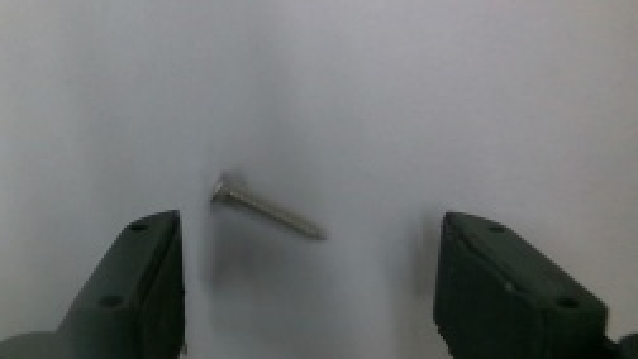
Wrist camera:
Q1. Estimate the distance between the camera and pixel [191, 188].
A1. Around 0.110 metres.

Q2. Determine the distance from pixel [477, 16] to the small silver metal screw at [267, 208].
A2. Around 0.054 metres.

Q3. How far from the camera would you say the small silver metal screw at [267, 208] is?
A3. Around 0.112 metres.

